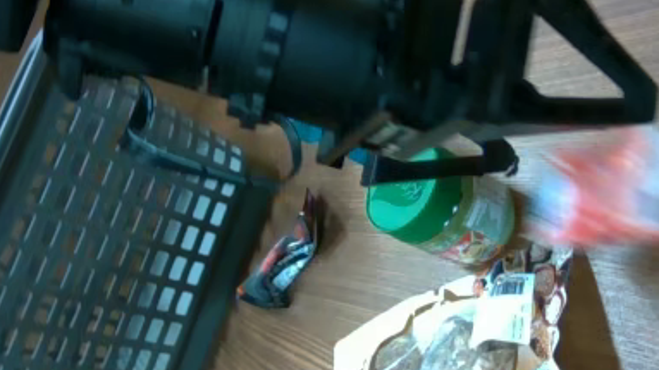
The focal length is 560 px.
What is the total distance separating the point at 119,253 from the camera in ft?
1.921

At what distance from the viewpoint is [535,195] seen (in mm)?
367

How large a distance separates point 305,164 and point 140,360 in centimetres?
27.9

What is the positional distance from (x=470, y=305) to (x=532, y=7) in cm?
24.0

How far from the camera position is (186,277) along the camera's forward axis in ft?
2.074

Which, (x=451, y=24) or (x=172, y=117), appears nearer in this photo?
(x=451, y=24)

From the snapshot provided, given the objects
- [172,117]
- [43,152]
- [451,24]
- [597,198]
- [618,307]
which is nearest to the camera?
[451,24]

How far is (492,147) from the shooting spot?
28.4cm

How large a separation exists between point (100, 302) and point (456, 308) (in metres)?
0.381

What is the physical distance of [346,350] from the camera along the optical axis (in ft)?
1.511

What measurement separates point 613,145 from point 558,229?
0.203 ft

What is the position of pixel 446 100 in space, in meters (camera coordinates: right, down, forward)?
(0.037, -0.026, 0.173)

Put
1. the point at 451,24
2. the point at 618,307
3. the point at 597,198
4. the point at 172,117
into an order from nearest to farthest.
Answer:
the point at 451,24
the point at 618,307
the point at 597,198
the point at 172,117

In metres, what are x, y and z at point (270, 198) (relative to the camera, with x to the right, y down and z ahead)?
(-0.069, 0.017, 0.681)

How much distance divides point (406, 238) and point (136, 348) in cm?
39.2

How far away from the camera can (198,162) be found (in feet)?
2.043

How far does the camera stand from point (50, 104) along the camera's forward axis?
535 millimetres

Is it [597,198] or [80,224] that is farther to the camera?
[80,224]

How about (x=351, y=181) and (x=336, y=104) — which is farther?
(x=351, y=181)

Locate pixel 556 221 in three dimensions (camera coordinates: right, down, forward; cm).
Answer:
(14.6, 2.3, 34.6)

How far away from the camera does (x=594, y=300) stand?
1.006ft

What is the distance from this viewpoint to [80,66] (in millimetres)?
196

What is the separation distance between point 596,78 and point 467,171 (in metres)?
0.151
